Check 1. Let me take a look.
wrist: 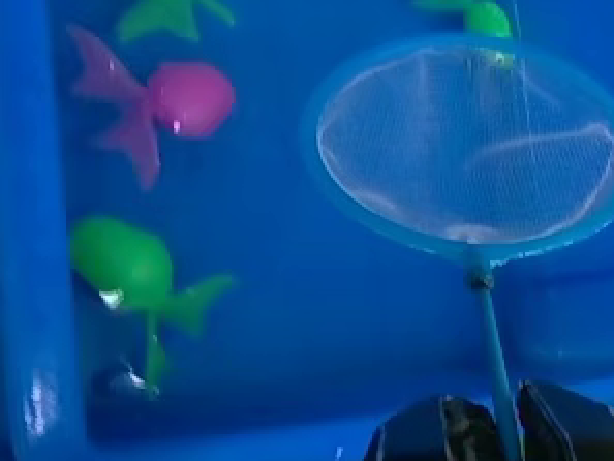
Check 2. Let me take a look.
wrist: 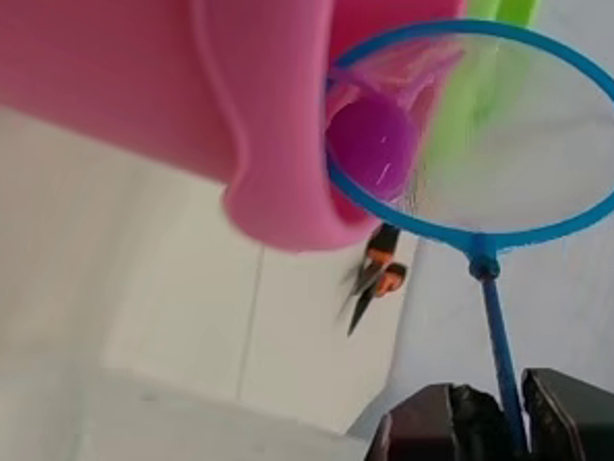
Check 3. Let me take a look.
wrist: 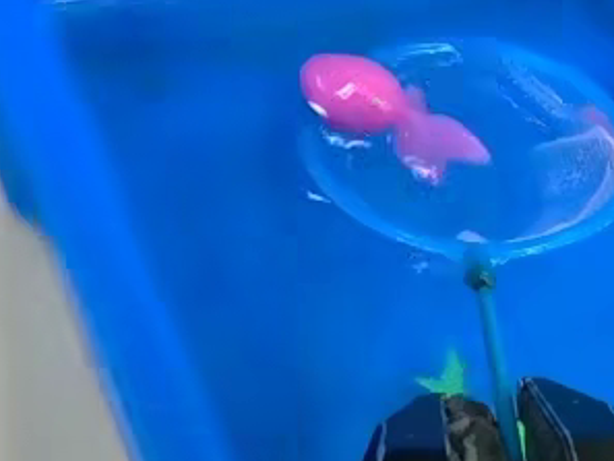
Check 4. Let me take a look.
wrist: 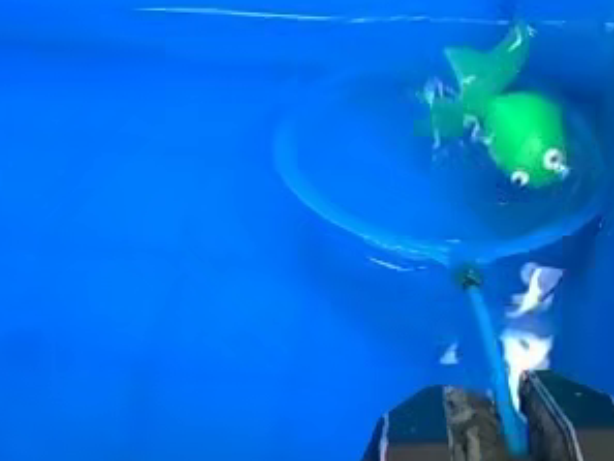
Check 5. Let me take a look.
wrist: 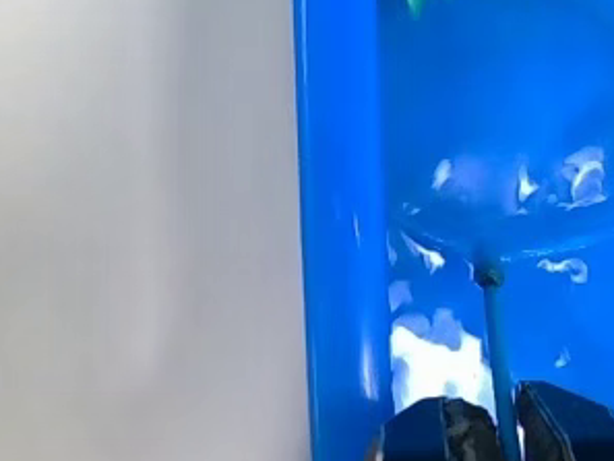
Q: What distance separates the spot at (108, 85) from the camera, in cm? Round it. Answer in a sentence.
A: I'd say 18cm.
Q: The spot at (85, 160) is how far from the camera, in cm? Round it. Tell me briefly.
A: Somewhere near 18cm.
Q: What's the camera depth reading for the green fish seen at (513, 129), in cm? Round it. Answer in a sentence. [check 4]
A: The depth is 18cm.
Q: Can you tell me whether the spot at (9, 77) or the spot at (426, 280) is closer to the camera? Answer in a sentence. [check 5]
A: The spot at (426, 280) sits closer.
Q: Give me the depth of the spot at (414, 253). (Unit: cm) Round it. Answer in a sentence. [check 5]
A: That's 15cm.
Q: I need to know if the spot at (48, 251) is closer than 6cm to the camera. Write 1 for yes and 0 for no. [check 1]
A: 0
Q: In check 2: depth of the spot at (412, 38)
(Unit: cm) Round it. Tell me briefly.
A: Roughly 20cm.
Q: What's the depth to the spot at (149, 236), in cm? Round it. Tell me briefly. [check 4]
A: 20cm from the camera.
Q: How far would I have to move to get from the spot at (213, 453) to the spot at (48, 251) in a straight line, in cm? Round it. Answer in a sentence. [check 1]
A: The distance is about 5cm.
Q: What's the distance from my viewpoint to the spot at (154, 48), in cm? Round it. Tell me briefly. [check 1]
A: Somewhere near 23cm.
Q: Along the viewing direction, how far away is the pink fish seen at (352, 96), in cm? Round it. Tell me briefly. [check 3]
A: 18cm or so.
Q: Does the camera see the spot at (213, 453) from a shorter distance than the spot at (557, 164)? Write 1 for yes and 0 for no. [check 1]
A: 1
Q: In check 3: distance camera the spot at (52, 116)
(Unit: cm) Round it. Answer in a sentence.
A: That's 12cm.
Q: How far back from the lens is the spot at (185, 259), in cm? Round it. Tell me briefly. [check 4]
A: Depth: 20cm.
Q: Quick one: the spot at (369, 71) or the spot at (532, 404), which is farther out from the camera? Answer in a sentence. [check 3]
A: The farther one is the spot at (369, 71).
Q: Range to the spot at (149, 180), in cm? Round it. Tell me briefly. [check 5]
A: 18cm from the camera.
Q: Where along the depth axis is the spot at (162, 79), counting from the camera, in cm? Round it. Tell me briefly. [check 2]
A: Looks like 13cm.
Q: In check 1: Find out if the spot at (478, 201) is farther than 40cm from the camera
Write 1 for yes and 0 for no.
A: 0
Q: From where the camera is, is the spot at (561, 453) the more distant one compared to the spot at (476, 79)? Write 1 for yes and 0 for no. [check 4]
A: 0
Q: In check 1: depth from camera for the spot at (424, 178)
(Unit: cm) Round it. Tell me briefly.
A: 19cm.
